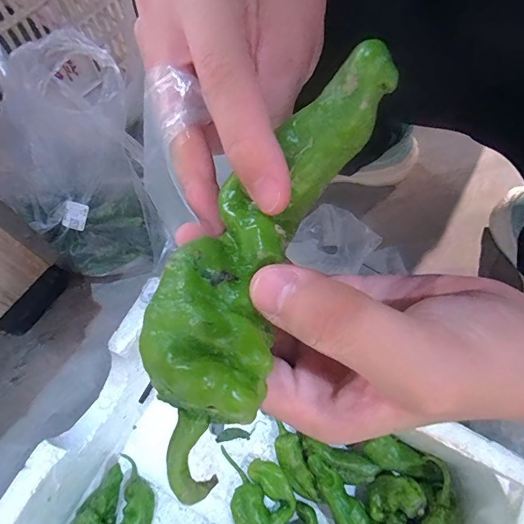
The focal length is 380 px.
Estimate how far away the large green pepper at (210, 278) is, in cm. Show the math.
Opposite edges: (375, 39), (180, 502)
Actual size ~ 15.7 cm
Size in pixels = sqrt((375 - 180)**2 + (502 - 39)**2) = 502 px
Depth = focal length * actual size / size in pixels = 380 * 15.7 / 502 = 11.9 cm
